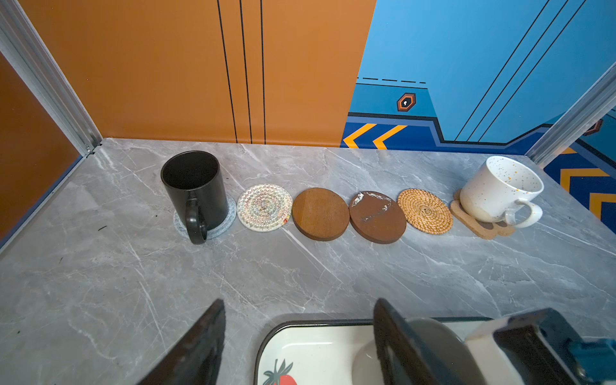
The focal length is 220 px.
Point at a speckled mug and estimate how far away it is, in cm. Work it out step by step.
Position in the image: (500, 190)
Edge pixels: (498, 222), (509, 158)
Size in the image = sqrt((509 - 498)^2 + (222 - 158)^2) = 65 px
True size: about 11.9 cm
Distance from the camera = focal length * true size / size in the image = 220 * 11.9 / 65 = 40.3 cm
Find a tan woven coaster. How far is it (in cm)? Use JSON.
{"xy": [425, 211], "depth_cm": 43.6}
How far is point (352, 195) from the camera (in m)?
0.455
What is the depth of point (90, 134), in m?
0.508
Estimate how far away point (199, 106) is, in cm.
49.3
